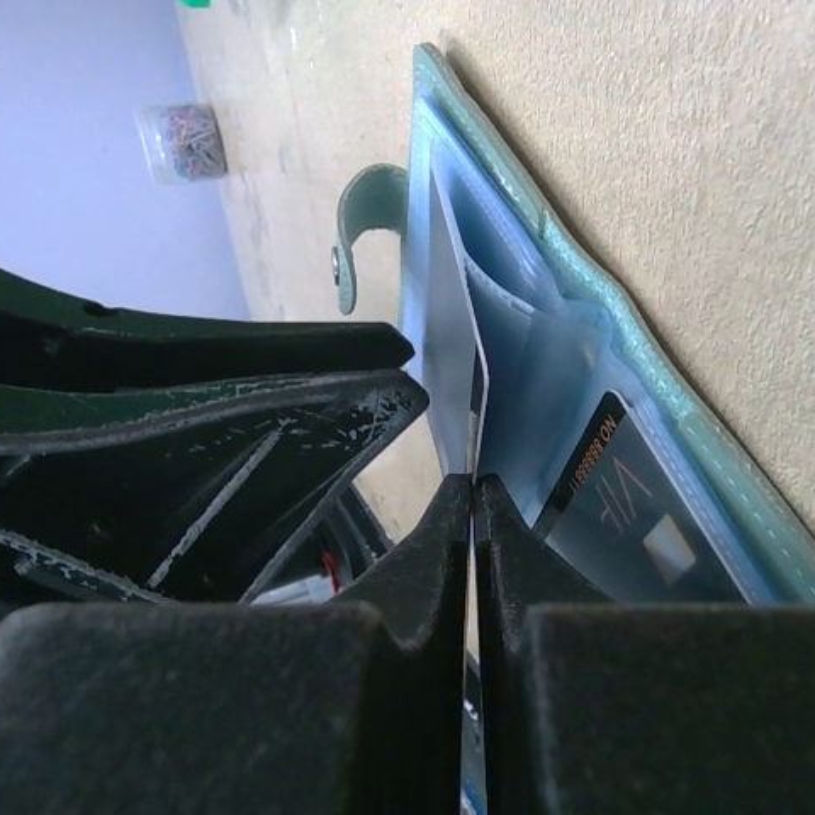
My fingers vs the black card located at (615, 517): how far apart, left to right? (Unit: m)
right by 0.025
